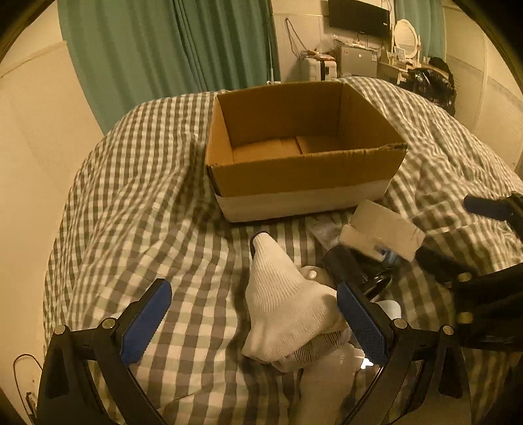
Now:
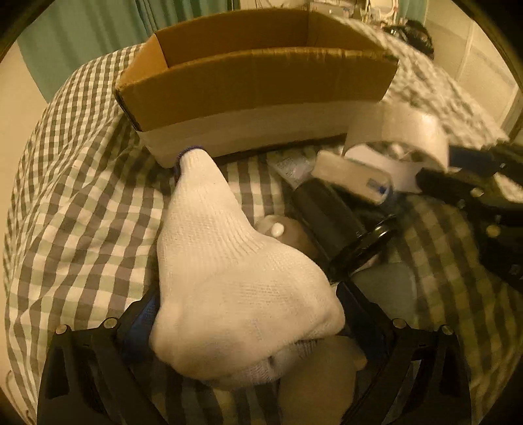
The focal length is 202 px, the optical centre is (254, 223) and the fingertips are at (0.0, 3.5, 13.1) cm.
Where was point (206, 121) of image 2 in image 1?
[267, 197]
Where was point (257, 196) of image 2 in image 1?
[297, 250]
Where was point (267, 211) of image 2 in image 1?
[303, 260]
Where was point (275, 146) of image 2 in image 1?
[311, 213]
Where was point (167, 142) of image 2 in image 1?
[236, 206]
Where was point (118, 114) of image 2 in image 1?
[184, 165]
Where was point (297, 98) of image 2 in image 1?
[330, 184]
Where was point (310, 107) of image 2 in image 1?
[338, 189]
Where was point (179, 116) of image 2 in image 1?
[250, 192]
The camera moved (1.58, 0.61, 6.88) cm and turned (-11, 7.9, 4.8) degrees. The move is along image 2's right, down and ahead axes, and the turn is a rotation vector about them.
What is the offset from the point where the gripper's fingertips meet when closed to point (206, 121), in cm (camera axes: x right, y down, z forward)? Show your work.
Same point in image 1: (267, 197)
Lens distortion: too large to triangulate
Estimated depth ≈ 12.5 cm
Right of the camera ≈ -3.4 cm
Down from the camera ≈ -7.1 cm
From the fingertips = (right, down, depth) - fingertips = (-3.4, -7.1, 12.5) - (0.0, 3.5, 13.1) = (-3.4, -10.6, -0.6) cm
Would closing now pinch that exact spot? no
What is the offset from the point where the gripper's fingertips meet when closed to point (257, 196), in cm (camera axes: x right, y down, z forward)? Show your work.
Same point in image 1: (297, 250)
Lens distortion: too large to triangulate
Estimated depth ≈ 16.3 cm
Right of the camera = (x - centre x) * depth / focal length = (257 - 254) * 16.3 / 202 = 0.2 cm
Down from the camera = (y - centre y) * depth / focal length = (196 - 223) * 16.3 / 202 = -2.2 cm
From the fingertips = (right, down, depth) - fingertips = (0.2, -2.2, 16.3) - (0.0, 3.5, 13.1) = (0.2, -5.7, 3.2) cm
Would closing now pinch that exact spot? no
